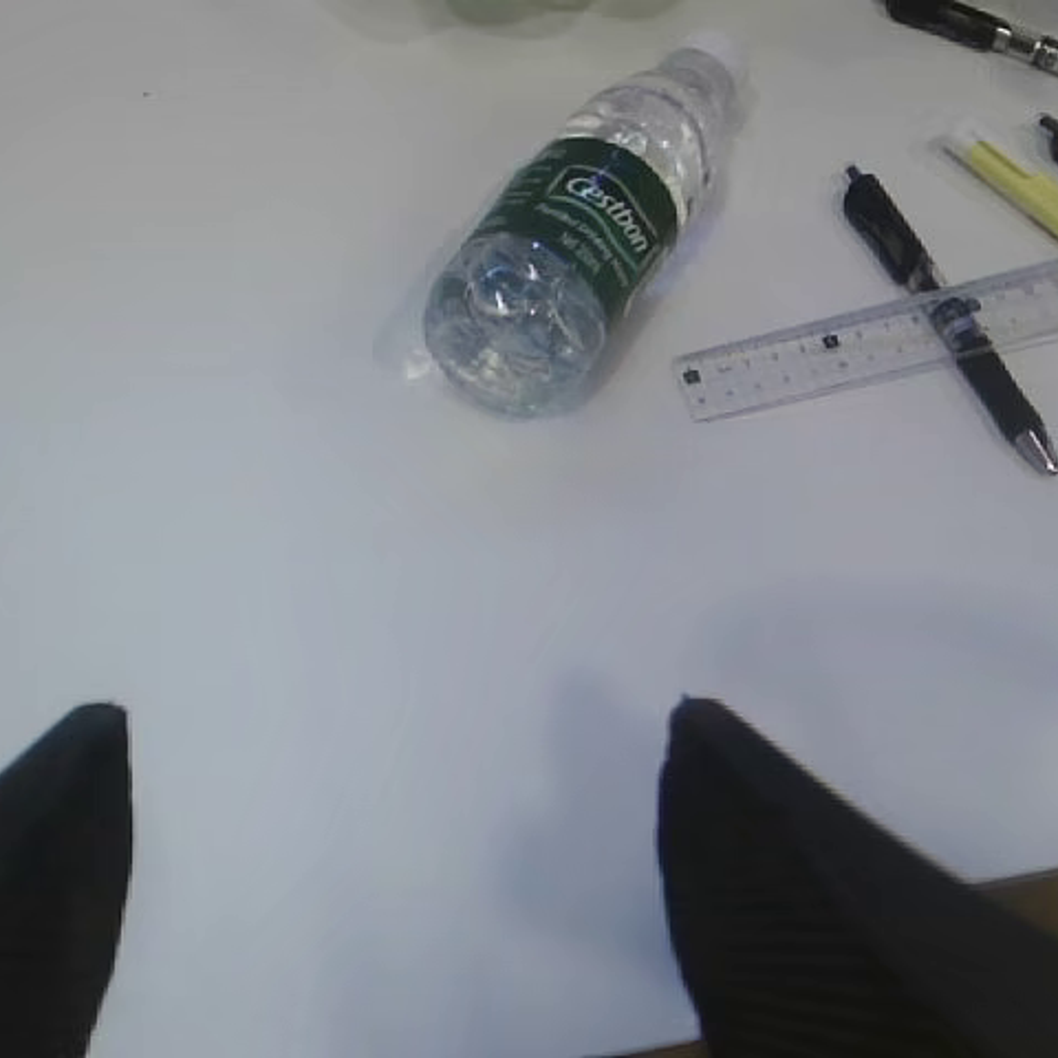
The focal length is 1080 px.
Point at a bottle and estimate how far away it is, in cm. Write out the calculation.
Pixel: (527, 307)
Opposite edges: (526, 166), (659, 264)
Size in the image = √((659 − 526)² + (264 − 166)²) = 165 px
True size ≈ 5.8 cm
Depth = focal length × true size / size in the image = 1080 × 5.8 / 165 = 38.0 cm
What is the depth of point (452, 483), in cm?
38.0
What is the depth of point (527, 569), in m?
0.361
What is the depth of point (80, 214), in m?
0.459
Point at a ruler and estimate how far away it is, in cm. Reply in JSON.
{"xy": [1026, 307], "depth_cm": 39.0}
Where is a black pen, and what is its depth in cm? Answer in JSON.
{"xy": [869, 208], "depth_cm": 42.1}
